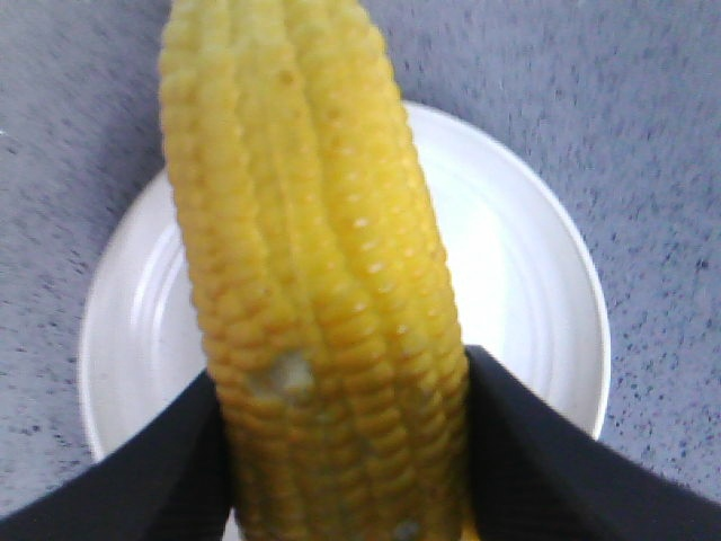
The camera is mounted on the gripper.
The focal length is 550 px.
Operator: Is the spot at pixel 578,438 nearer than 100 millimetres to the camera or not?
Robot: Yes.
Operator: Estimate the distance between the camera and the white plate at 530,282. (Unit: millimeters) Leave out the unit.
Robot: 230
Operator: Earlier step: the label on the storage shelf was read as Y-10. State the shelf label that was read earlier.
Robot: Shelf label Y-10
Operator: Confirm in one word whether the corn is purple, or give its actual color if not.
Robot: Yellow
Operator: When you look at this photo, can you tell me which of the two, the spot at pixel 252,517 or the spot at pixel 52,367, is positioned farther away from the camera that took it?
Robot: spot at pixel 52,367
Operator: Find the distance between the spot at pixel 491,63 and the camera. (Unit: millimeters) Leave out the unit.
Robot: 251
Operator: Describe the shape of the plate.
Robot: The plate is round.
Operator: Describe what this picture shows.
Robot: A yellow ear of corn is held between dark gripper fingers above a white plate on a speckled gray surface.
